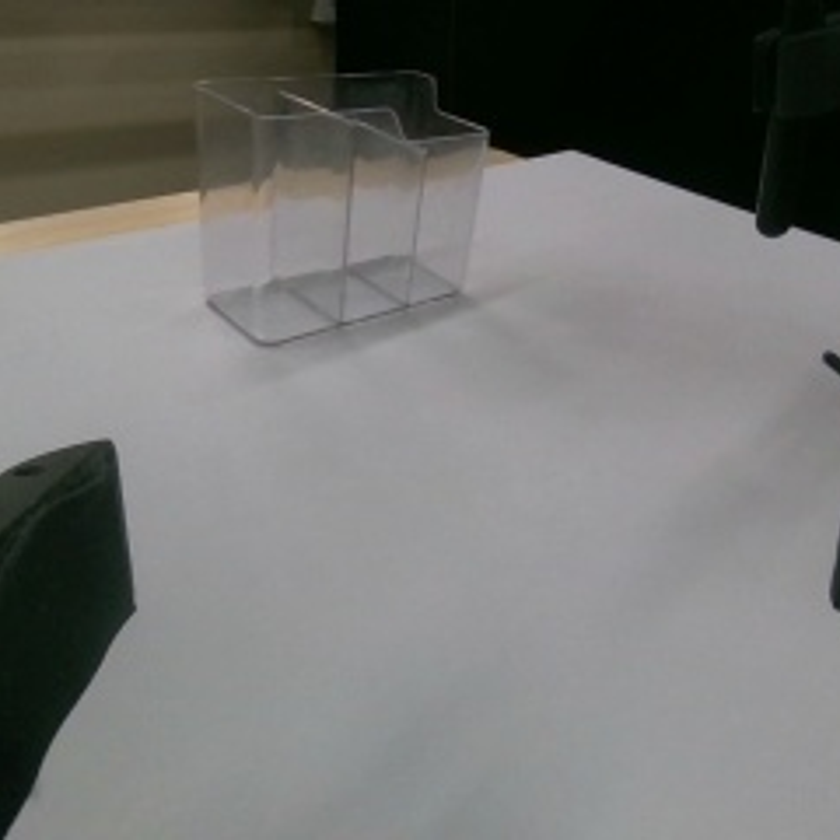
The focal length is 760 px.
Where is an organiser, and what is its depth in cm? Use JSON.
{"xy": [344, 166], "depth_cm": 31.6}
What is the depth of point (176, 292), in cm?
37.5
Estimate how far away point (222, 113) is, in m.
0.305
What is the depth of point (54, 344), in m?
0.323
